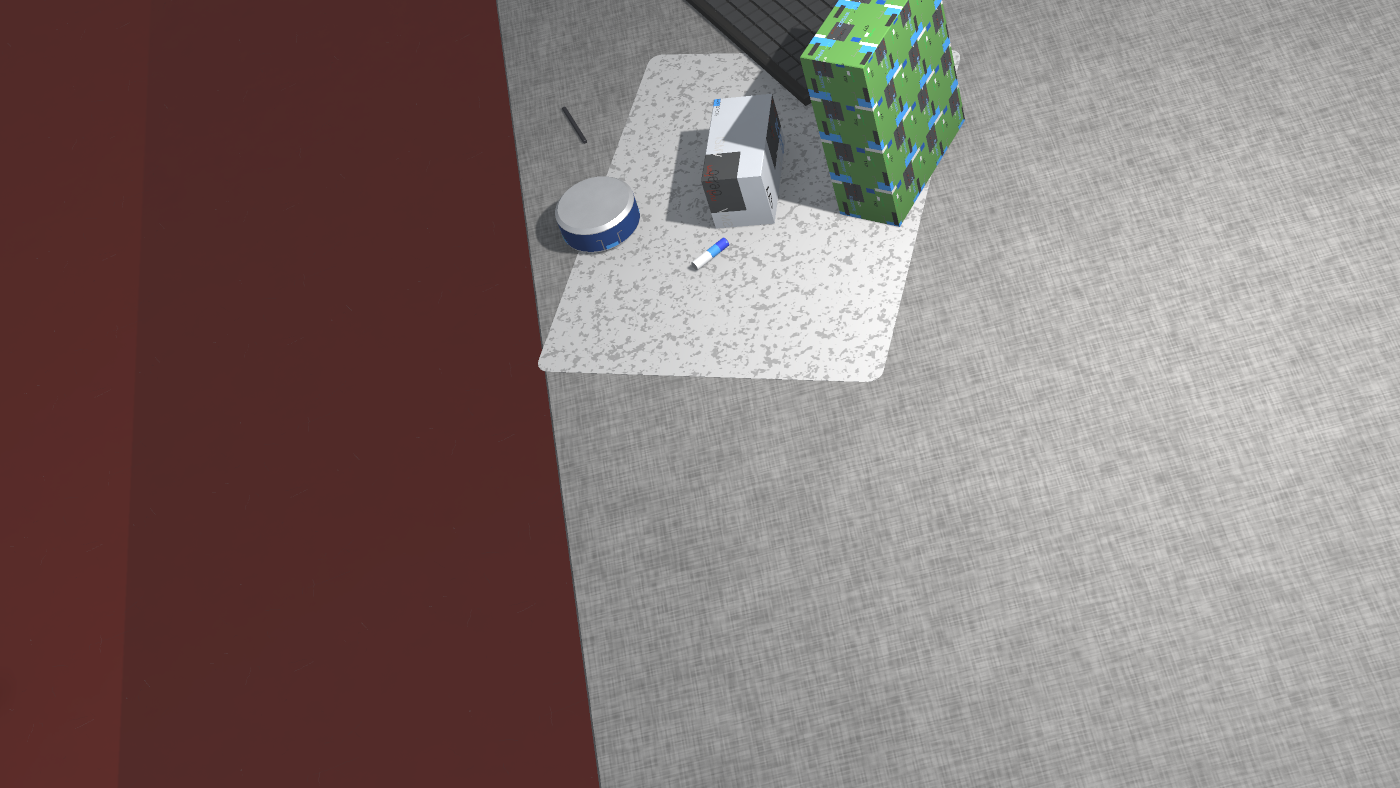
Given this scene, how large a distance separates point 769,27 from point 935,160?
11.86 inches

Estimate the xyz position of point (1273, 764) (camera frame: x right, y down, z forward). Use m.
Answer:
(0.454, 0.293, 1.791)

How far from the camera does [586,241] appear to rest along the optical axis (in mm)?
2342

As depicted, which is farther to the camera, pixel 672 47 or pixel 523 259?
pixel 523 259

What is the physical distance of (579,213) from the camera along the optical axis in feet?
7.713

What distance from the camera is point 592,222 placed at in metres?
2.337

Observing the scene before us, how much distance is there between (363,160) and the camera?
4015mm

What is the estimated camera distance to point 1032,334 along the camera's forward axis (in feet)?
7.038

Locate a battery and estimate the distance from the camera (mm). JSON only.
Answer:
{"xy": [710, 253], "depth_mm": 2304}

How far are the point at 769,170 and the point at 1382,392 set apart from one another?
65.8 cm

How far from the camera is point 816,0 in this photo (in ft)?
8.270

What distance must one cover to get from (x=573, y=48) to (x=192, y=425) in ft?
4.436

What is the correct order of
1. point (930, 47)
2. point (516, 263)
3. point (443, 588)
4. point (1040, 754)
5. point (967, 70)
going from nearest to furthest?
point (1040, 754), point (930, 47), point (967, 70), point (443, 588), point (516, 263)

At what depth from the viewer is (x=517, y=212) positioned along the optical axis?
382.9cm

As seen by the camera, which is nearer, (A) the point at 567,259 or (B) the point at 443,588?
(A) the point at 567,259

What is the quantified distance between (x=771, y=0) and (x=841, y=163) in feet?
1.197

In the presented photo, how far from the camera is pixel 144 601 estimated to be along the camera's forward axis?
3.443m

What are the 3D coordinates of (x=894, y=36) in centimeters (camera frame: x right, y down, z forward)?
(18.6, -34.2, 216.7)
